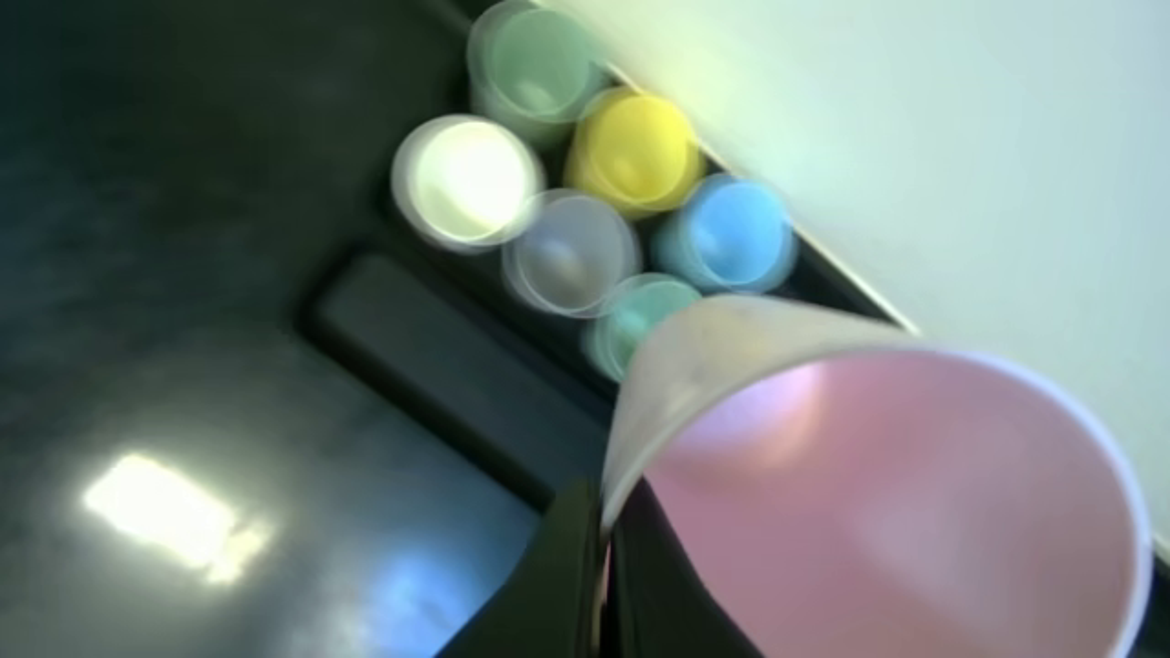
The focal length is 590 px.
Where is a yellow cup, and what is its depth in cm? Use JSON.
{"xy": [635, 158], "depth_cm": 37.5}
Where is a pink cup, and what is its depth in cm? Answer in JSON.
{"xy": [900, 499], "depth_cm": 12.9}
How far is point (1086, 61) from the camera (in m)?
0.25
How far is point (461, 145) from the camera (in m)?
0.35
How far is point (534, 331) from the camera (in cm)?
43.5
